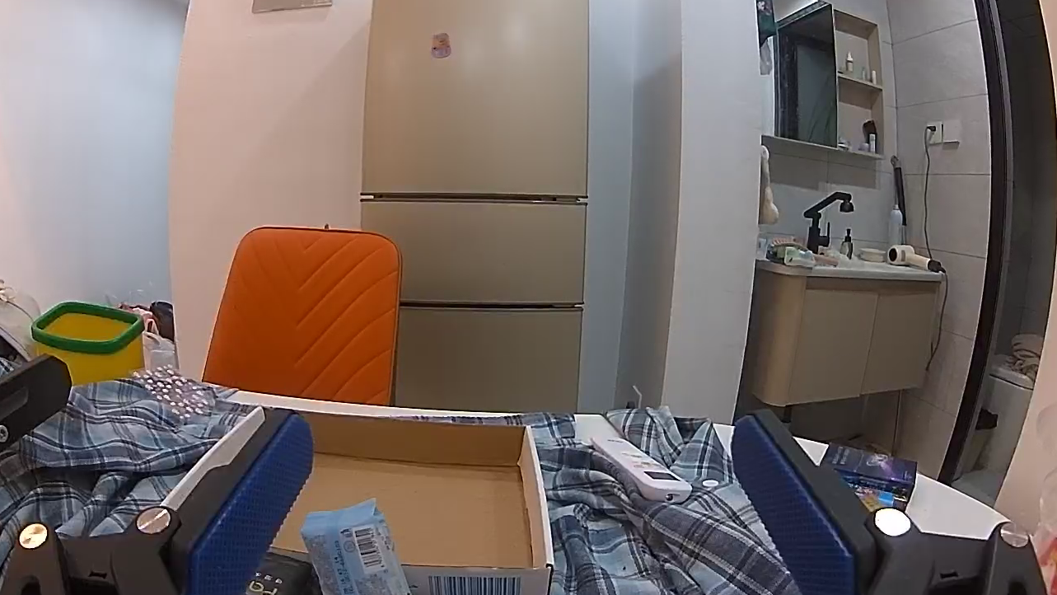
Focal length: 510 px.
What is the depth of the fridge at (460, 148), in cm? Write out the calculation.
Actual size ≈ 51.0 cm
Edges: (363, 145), (586, 152)
Apparent size = √((586 − 363)² + (152 − 145)²) = 223 px
Distance from the camera = focal length × actual size ÷ apparent size = 510 × 51.0 ÷ 223 = 116.6 cm
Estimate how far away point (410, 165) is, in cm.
110.5
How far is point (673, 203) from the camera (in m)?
1.270
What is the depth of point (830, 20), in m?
1.543
